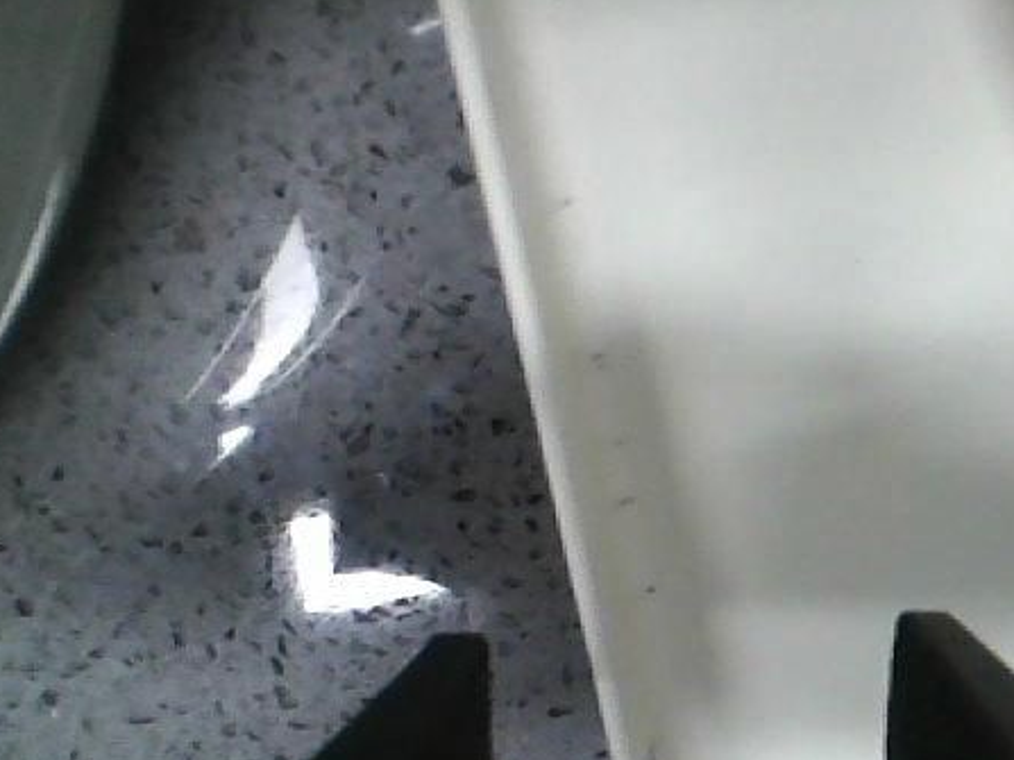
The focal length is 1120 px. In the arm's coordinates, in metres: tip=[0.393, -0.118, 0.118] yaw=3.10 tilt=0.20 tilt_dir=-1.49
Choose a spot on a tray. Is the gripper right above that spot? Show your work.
Tray: pixel (869, 343)
Going straight down, the gripper lands at: (680, 600)
Gap right in the picture ≈ 0.025 m
Gap up in the picture ≈ 0.035 m
Picture right, in the arm's axes = (cos(yaw), sin(yaw)) = (cos(3.10), sin(3.10)) = (-0.999, 0.042)
Picture up, in the arm's axes = (-sin(yaw), cos(yaw)) = (-0.042, -0.999)
Move = gap right × picture right + gap up × picture up = 0.025 × (-0.999, 0.042) + 0.035 × (-0.042, -0.999) = (-0.026, -0.034) m
Target = tip + move = (0.393, -0.118) + (-0.026, -0.034) = (0.367, -0.152) m
Distance to move = √((-0.026)² + (-0.034)²) = 0.043 m
Lined up (within 0.02 m)? 0.043 ≥ 0.02, so no
